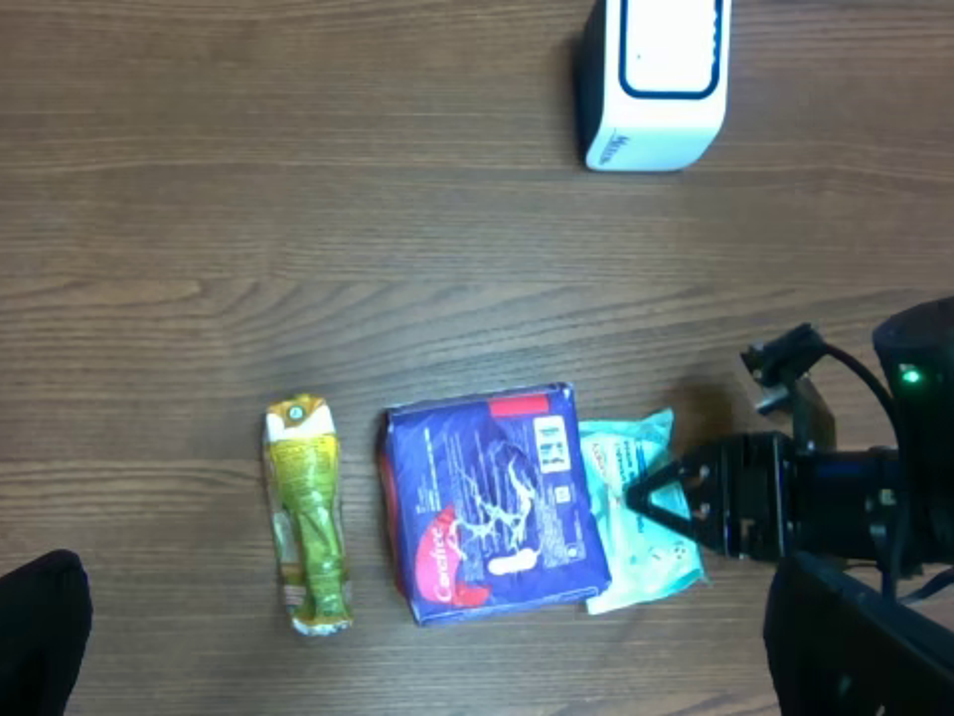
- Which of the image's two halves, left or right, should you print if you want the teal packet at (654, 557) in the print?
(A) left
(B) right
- B
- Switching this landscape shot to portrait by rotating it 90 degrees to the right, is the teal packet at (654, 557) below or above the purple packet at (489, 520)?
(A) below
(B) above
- A
